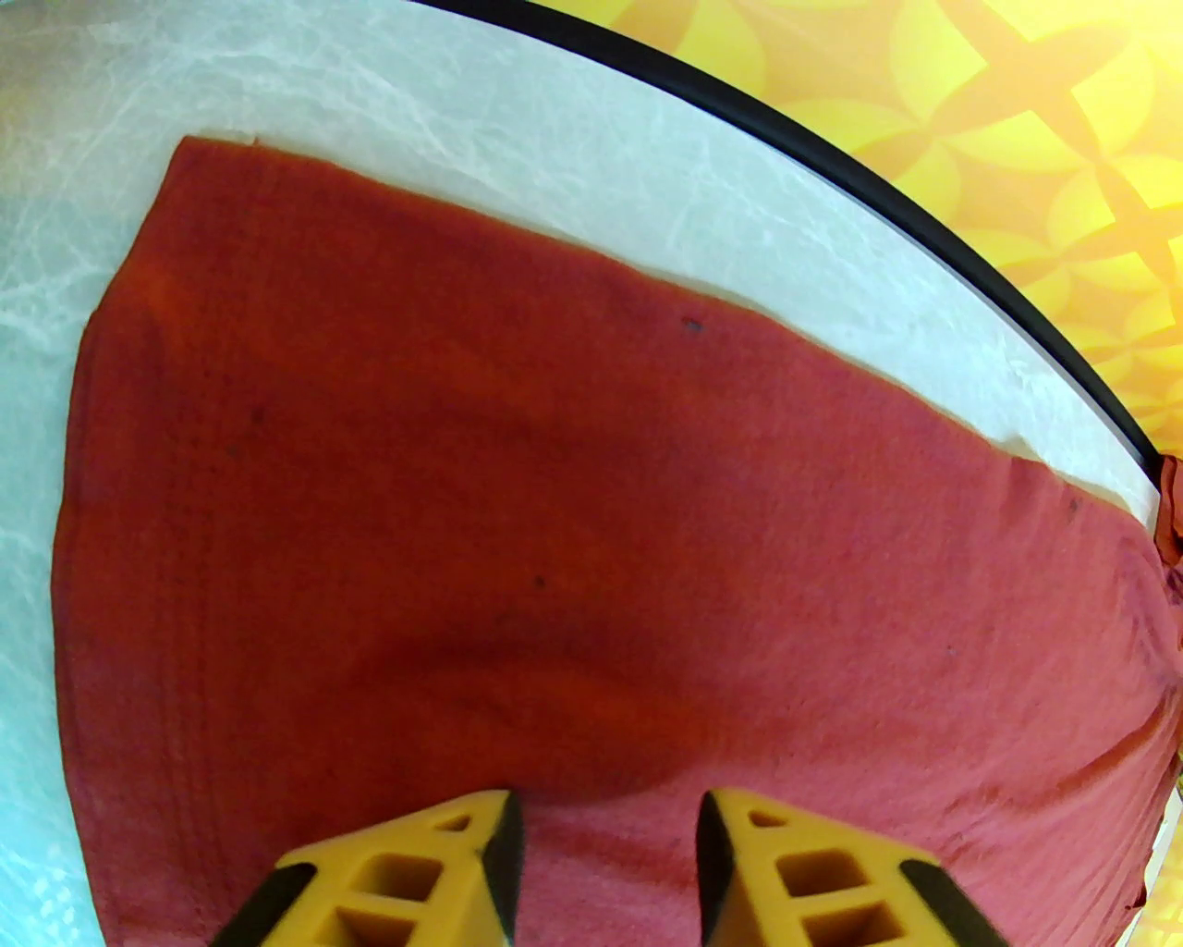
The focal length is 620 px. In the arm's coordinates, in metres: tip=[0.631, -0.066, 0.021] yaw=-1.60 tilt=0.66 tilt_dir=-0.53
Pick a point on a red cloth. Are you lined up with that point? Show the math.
Red cloth: pixel (432, 504)
Spot straight below the gripper: (548, 769)
Offset right in the picture ≈ -0.018 m
Offset up in the picture ≈ 0.043 m
Picture right, in the arm's axes = (cos(yaw), sin(yaw)) = (cos(-1.60), sin(-1.60)) = (-0.029, -1.000)
Picture up, in the arm's axes = (-sin(yaw), cos(yaw)) = (1.000, -0.029)
Move = offset right × picture right + offset up × picture up = -0.018 × (-0.029, -1.000) + 0.043 × (1.000, -0.029) = (0.044, 0.017) m
Target = tip + move = (0.631, -0.066) + (0.044, 0.017) = (0.675, -0.049) m
Length of the move = √(0.044² + 0.017²) = 0.047 m
Lined up (within 0.02 m)? 0.047 ≥ 0.02, so no
